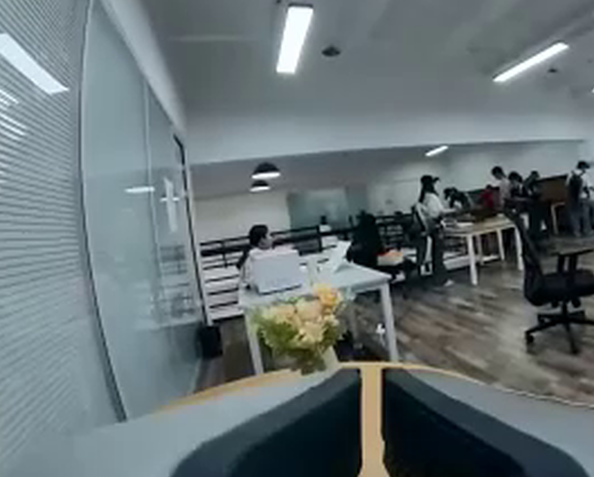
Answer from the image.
Camera distance of the surface at (203, 295)? (in metres) Tell me briefly.
4.56 metres.
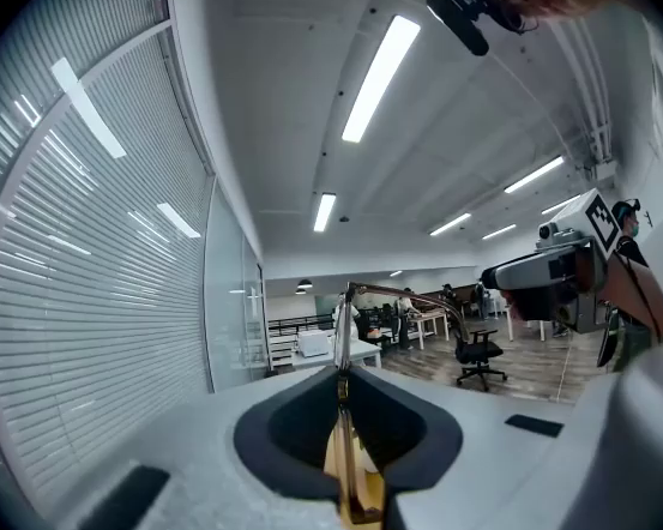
Camera distance of the surface at (353, 202)? (in metres) Tell me briefly.
4.28 metres.
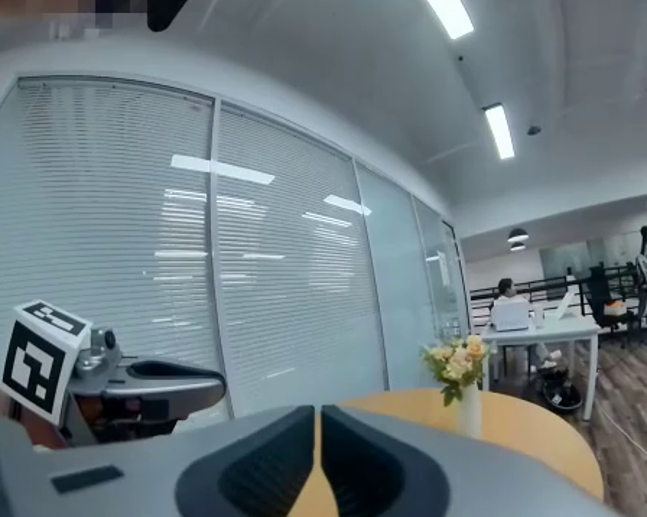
Camera distance of the surface at (192, 205)? (in metres) Tell me briefly.
0.84 metres.
